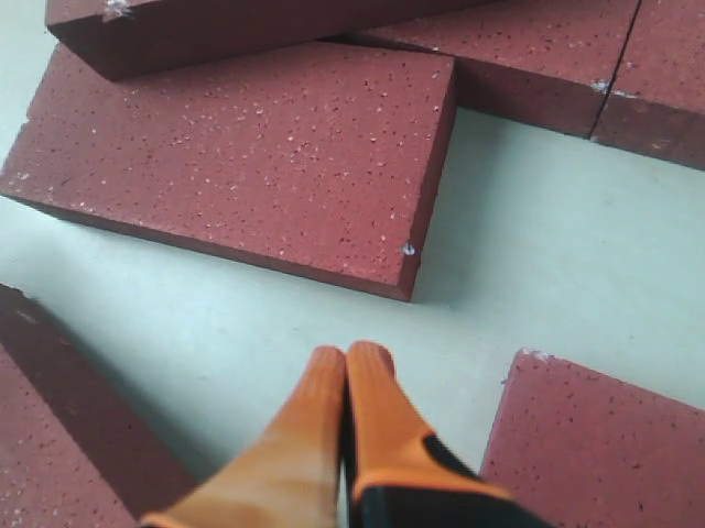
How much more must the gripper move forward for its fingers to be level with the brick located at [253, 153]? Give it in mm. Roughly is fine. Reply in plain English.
Measured along the approach axis, the fingertips are short of the brick located at [253, 153] by 177mm.

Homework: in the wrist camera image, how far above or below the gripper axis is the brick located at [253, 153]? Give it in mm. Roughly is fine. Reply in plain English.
The end-effector-frame vertical offset from the gripper line to the brick located at [253, 153] comes out to 16mm up.

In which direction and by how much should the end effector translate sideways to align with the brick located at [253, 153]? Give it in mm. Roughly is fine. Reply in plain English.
The left-right offset of the brick located at [253, 153] with respect to the end effector is 47mm to the left.

